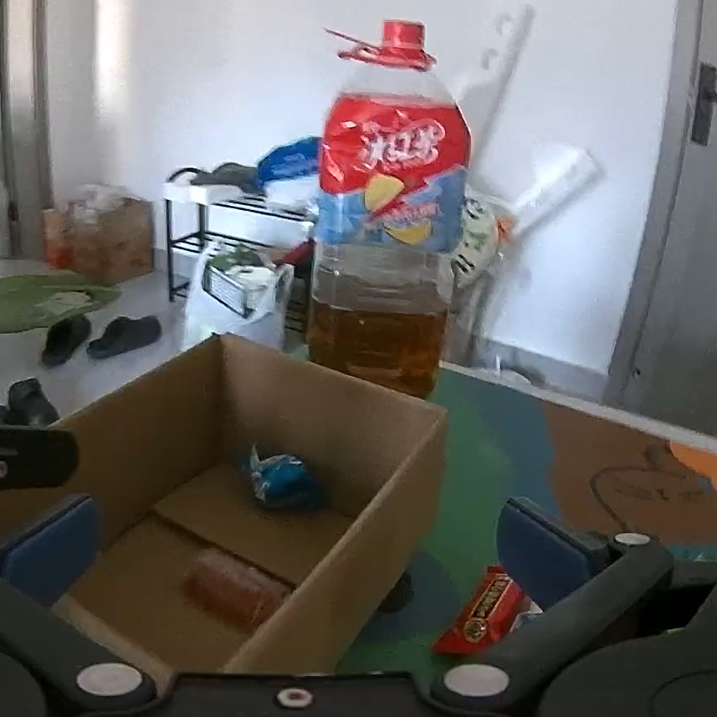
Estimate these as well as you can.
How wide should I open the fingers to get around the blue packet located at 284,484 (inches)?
1.3 inches
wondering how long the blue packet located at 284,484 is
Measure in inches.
1.9 inches.
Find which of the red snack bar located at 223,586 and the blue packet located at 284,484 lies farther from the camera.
I'd go with the blue packet.
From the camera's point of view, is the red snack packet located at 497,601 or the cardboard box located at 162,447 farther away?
The cardboard box sits farther back.
